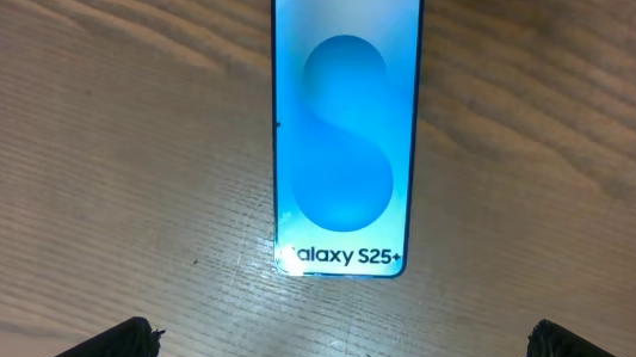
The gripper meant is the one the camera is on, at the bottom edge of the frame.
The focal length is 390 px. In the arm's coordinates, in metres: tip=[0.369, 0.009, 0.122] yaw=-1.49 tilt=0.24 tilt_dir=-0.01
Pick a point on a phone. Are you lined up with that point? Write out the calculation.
Phone: at (346, 49)
Where the gripper would land: (338, 217)
Gap right in the picture ≈ 0.003 m
Gap up in the picture ≈ 0.088 m
Picture right, in the arm's axes = (cos(yaw), sin(yaw)) = (cos(-1.49), sin(-1.49)) = (0.081, -0.997)
Picture up, in the arm's axes = (-sin(yaw), cos(yaw)) = (0.997, 0.081)
Move = gap right × picture right + gap up × picture up = 0.003 × (0.081, -0.997) + 0.088 × (0.997, 0.081) = (0.088, 0.004) m
Target = tip + move = (0.369, 0.009) + (0.088, 0.004) = (0.457, 0.013) m
Length of the move = √(0.088² + 0.004²) = 0.088 m
Lined up (within 0.02 m)? 0.088 ≥ 0.02, so no
